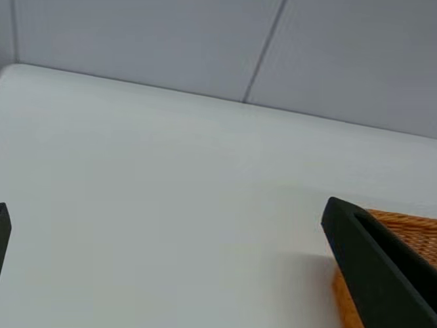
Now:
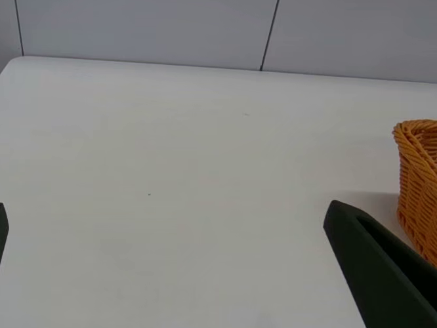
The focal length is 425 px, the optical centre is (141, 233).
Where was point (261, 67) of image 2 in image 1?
[244, 99]
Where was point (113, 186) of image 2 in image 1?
[92, 233]
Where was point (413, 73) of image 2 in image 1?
[383, 121]
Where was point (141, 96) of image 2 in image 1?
[127, 127]
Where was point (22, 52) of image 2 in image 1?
[16, 59]
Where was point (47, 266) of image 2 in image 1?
[29, 315]
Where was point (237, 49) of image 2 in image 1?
[224, 82]
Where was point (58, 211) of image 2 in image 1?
[42, 258]
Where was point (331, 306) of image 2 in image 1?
out of view
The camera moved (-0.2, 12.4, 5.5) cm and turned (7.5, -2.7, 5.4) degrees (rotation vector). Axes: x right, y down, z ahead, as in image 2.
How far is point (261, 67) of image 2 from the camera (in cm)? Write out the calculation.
Same point in image 1: (244, 99)
Lens distortion: small
With the camera's turn undone = (244, 99) rotated by (-7.5, 2.7, -5.4) degrees = (251, 147)
Shift in y = 147 - 67 = 80 px
Pixels from centre = 147 - 233 = -86 px
Depth = (focal length * move down - pixels from centre * move ahead) / shift = (425 * 12.4 - (-86) * 5.5) / 80 = (5270 - (-473)) / 80 = 5743 / 80 = 71.8 cm
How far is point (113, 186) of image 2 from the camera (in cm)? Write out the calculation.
Same point in image 1: (92, 233)
Lens distortion: small
With the camera's turn undone = (92, 233) rotated by (-7.5, 2.7, -5.4) degrees = (115, 292)
Shift in y = 292 - 186 = 106 px
Pixels from centre = 292 - 233 = 59 px
Depth = (focal length * move down - pixels from centre * move ahead) / shift = (425 * 12.4 - 59 * 5.5) / 106 = (5270 - 324.5) / 106 = 4945.5 / 106 = 46.7 cm
